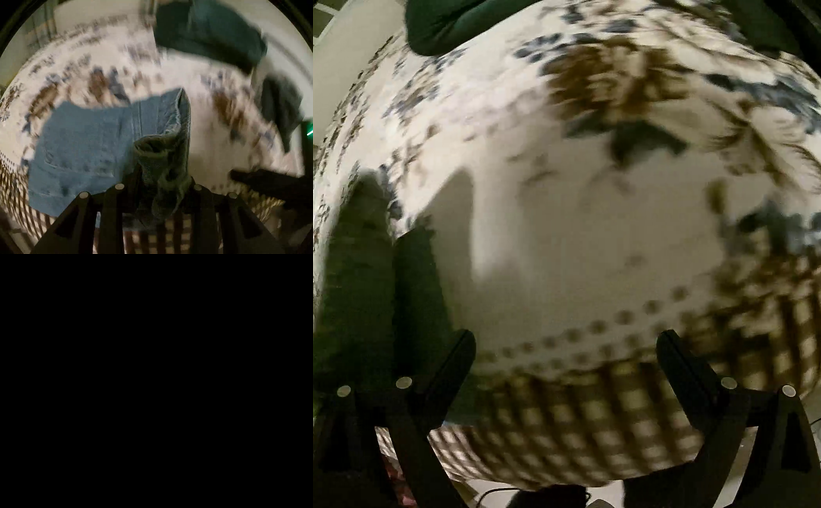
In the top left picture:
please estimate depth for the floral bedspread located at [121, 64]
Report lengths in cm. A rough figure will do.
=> 34
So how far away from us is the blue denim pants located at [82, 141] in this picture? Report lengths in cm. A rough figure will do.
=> 18
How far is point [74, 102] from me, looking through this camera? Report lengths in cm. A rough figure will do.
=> 25
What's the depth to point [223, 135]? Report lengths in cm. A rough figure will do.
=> 26
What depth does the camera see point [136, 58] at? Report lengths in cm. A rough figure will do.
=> 37
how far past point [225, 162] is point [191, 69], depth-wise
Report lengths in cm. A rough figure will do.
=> 15
